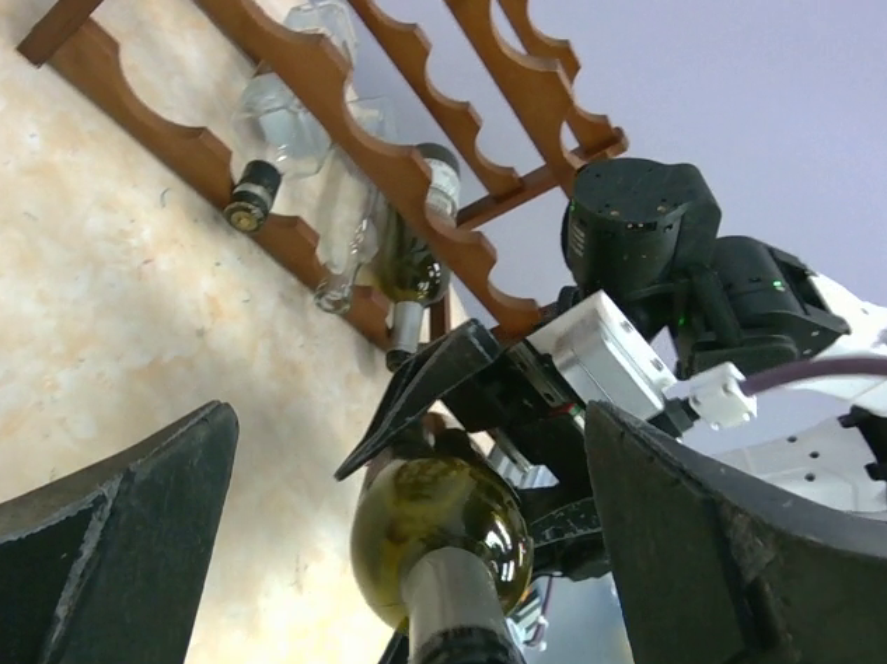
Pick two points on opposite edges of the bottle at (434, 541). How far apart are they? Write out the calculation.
Real size ≈ 6.8 cm
Opposite edges: (350, 544), (528, 539)
Size in the image = √((528 - 350)² + (544 - 539)²) = 178 px
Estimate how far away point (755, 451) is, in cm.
51.4
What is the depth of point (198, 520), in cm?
12.3
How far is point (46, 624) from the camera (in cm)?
7.1
